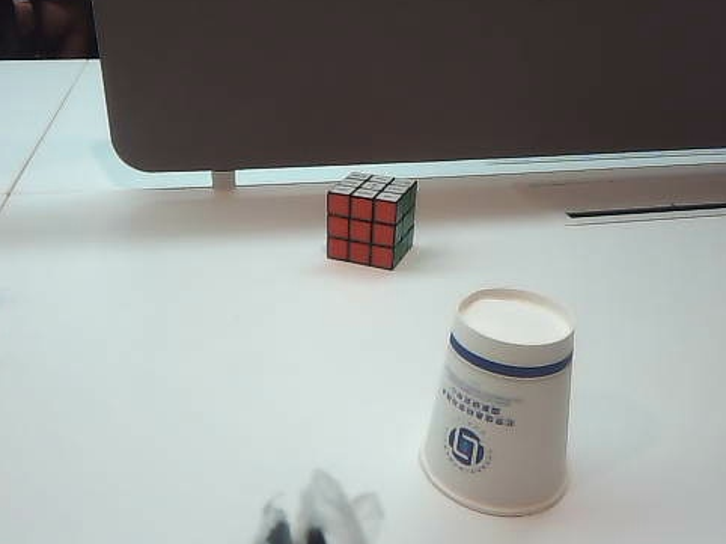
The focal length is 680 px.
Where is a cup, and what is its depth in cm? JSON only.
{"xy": [502, 397], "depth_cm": 29.1}
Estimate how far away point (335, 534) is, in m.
0.299
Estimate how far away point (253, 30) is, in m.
0.621
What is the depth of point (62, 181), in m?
0.684
